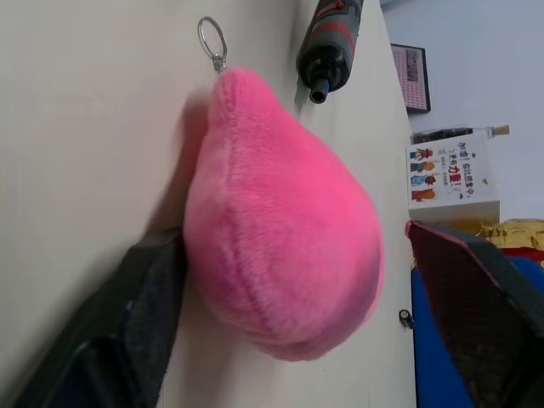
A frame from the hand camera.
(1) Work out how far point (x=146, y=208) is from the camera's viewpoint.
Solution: approximately 10.0 centimetres
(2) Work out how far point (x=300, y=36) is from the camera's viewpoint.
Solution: approximately 26.2 centimetres
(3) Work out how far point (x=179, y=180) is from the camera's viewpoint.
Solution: approximately 11.3 centimetres
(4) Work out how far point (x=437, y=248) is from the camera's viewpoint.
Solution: approximately 8.3 centimetres
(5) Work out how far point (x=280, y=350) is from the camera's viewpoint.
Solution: approximately 8.9 centimetres
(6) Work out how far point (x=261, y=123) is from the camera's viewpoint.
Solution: approximately 9.3 centimetres
